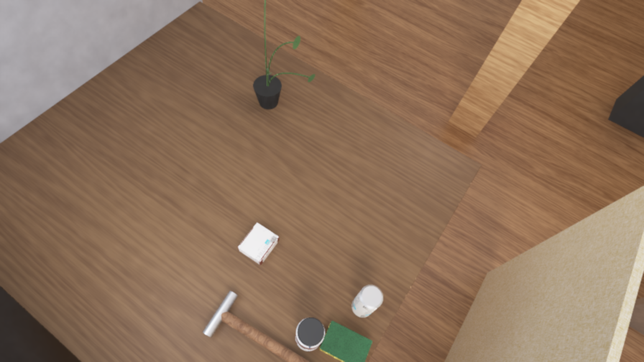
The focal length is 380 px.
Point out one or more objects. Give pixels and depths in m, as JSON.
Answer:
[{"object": "box", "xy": [258, 243], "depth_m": 0.996}, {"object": "can", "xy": [367, 301], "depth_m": 0.845}, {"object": "hammer", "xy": [247, 330], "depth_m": 0.898}, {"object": "jar", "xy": [310, 334], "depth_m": 0.822}]

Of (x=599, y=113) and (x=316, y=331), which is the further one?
(x=599, y=113)

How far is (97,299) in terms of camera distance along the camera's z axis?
3.047 feet

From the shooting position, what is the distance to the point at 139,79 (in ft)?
4.12

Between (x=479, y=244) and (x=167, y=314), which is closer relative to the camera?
(x=167, y=314)

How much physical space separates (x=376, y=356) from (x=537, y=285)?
664 millimetres

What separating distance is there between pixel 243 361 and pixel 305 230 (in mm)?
358

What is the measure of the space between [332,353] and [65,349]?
0.76 m

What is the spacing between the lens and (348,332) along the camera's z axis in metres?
0.91

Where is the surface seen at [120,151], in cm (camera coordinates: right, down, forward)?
(-59.5, -8.6, 112.4)

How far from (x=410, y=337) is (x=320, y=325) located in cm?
84.1

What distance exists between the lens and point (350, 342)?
2.946 ft

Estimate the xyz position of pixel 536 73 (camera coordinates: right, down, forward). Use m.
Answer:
(1.284, -0.643, 2.281)

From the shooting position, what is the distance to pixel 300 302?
3.155 feet

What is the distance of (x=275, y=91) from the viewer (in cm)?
117.3

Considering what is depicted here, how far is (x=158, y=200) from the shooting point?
1.06 metres

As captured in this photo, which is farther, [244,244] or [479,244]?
[479,244]

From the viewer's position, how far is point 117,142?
1138 mm
